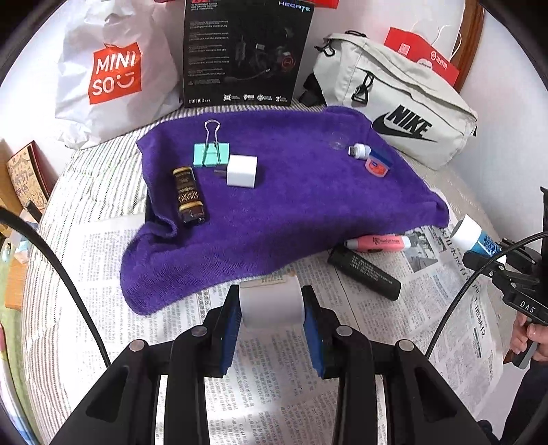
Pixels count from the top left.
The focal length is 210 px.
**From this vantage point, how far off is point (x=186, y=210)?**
Roughly 17.9 centimetres.

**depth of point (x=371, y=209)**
Roughly 22.8 centimetres.

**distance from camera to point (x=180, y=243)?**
Roughly 16.5 centimetres.

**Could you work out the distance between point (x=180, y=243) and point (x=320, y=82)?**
Roughly 41.8 centimetres.

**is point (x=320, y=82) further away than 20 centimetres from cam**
Yes.

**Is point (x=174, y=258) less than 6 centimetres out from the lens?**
No.

